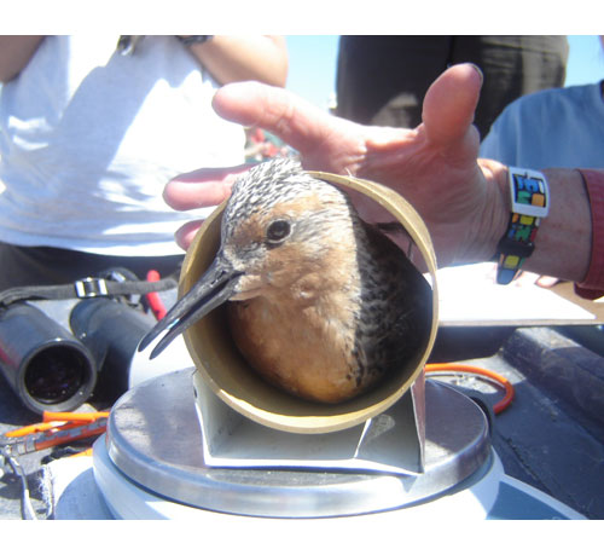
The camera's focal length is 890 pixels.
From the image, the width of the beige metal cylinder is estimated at 3 inches.
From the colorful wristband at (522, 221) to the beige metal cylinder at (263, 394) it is 6 inches.
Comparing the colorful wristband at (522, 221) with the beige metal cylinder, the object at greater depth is the colorful wristband.
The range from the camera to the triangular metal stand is 10 inches.
